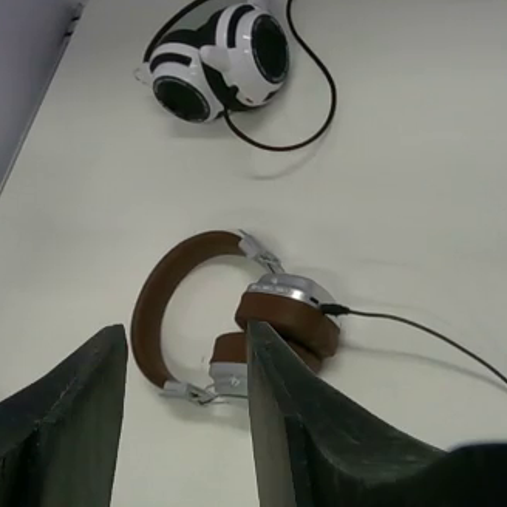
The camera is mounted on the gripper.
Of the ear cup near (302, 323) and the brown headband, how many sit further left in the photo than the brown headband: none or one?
None.
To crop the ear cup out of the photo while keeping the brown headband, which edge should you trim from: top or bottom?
Bottom.
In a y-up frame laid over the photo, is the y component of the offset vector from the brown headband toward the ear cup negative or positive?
Negative.
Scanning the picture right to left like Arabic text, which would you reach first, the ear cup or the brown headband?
The ear cup.
